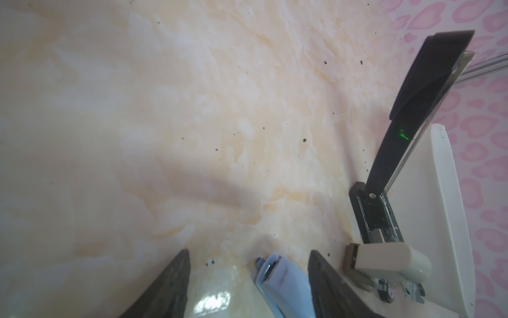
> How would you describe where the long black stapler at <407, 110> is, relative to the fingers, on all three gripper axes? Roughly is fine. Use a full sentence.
Measured from the fingertips in the gripper frame, the long black stapler at <407, 110> lies 14 centimeters right, 5 centimeters up and 9 centimeters forward.
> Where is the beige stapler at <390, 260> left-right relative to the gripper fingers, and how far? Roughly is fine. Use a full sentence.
To line the gripper up with the beige stapler at <390, 260>, it needs to move 11 centimeters right.
